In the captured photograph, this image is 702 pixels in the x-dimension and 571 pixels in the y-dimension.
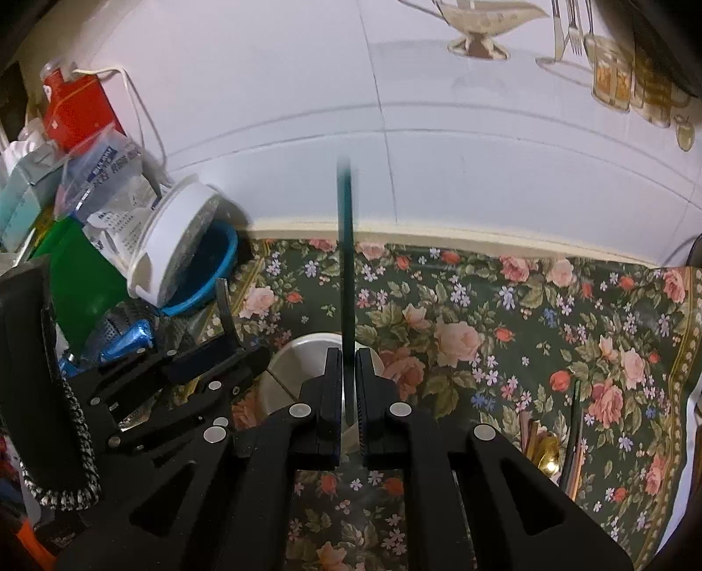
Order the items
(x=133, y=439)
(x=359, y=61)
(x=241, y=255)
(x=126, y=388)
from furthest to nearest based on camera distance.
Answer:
(x=241, y=255)
(x=359, y=61)
(x=126, y=388)
(x=133, y=439)

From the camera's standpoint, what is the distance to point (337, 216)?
1.176 ft

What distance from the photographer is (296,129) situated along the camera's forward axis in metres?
0.26

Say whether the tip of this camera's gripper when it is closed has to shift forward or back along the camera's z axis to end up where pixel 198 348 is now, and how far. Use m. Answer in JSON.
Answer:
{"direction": "forward", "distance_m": 0.023}

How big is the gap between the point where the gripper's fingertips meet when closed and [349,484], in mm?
164

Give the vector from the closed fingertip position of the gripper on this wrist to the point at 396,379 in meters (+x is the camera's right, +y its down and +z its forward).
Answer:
(0.053, 0.054, 0.133)

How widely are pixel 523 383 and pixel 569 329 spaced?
99mm

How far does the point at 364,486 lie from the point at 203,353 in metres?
0.18

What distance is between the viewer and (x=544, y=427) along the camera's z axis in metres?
0.19

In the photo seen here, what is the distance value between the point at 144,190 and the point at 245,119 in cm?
20.4

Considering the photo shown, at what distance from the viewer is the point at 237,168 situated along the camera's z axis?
0.33m

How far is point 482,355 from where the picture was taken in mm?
254

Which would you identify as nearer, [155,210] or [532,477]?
[532,477]

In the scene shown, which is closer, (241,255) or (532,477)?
(532,477)

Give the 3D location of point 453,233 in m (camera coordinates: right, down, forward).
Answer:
(0.136, -0.071, 0.312)

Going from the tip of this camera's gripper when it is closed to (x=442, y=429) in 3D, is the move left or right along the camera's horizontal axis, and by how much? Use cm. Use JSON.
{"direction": "right", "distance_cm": 2.8}

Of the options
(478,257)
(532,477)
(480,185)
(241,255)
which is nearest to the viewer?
(532,477)

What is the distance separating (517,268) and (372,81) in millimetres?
274

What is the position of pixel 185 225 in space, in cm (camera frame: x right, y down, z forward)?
(-17.9, -7.4, 26.4)

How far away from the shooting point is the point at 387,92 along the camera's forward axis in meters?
0.20

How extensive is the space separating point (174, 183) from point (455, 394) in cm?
51.7

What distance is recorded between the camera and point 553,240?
0.868ft

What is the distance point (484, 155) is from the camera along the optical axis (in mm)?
224

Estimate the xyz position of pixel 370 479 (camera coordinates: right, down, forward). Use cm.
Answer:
(2.5, 17.5, 20.6)

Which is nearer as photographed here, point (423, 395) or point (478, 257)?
point (423, 395)

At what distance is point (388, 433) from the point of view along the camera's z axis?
0.07 m

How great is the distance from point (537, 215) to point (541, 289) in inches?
3.58
